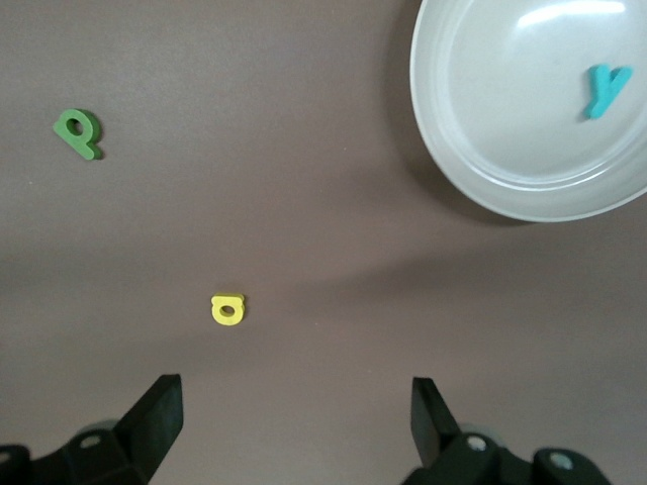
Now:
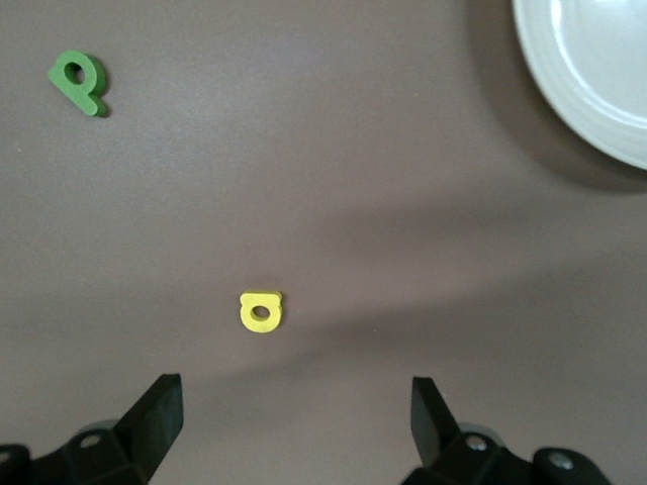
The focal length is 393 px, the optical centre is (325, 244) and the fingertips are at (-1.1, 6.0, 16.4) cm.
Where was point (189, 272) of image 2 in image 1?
[171, 279]
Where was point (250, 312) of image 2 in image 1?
[219, 310]
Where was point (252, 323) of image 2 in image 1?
[221, 318]
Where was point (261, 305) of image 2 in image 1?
[228, 305]
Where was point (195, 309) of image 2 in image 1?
[176, 307]
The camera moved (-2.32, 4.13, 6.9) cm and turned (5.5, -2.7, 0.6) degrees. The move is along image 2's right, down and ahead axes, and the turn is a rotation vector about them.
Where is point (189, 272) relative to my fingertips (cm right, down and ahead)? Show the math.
In image 1: (171, 279)
Lens distortion: small
Corrected for the turn = (171, 279) rotated by (-5.5, 2.7, -0.6) degrees = (191, 318)
Disparity in y = 318 − 272 = 46 px
Pixels from centre = 318 − 244 = 74 px
Depth = (focal length × move down − pixels from centre × move ahead) ÷ disparity = (393 × 4.13 − 74 × 6.9) ÷ 46 = (1623.09 − 510.6) ÷ 46 = 1112.49 ÷ 46 = 24.2 cm
Right of the camera = (x − centre x) × depth ÷ focal length = (189 − 325) × 24.2 ÷ 393 = -8.4 cm
Down from the camera = (y − centre y) × depth ÷ focal length = (272 − 244) × 24.2 ÷ 393 = 1.7 cm
From the fingertips = (right, down, depth) − fingertips = (-8.4, 1.7, 24.2) − (-1.1, 6.0, 16.4) = (-7.3, -4.3, 7.8) cm
Is that point where the fingertips would close? no
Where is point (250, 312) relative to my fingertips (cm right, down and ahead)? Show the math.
In image 1: (219, 310)
Lens distortion: small
Corrected for the turn = (219, 310) rotated by (-5.5, 2.7, -0.6) degrees = (238, 350)
Disparity in y = 350 − 312 = 38 px
Pixels from centre = 350 − 244 = 106 px
Depth = (focal length × move down − pixels from centre × move ahead) ÷ disparity = (393 × 4.13 − 106 × 6.9) ÷ 38 = (1623.09 − 731.4) ÷ 38 = 891.69 ÷ 38 = 23.5 cm
Right of the camera = (x − centre x) × depth ÷ focal length = (250 − 325) × 23.5 ÷ 393 = -4.5 cm
Down from the camera = (y − centre y) × depth ÷ focal length = (312 − 244) × 23.5 ÷ 393 = 4.1 cm
From the fingertips = (right, down, depth) − fingertips = (-4.5, 4.1, 23.5) − (-1.1, 6.0, 16.4) = (-3.4, -1.9, 7.1) cm
Is that point where the fingertips would close? no
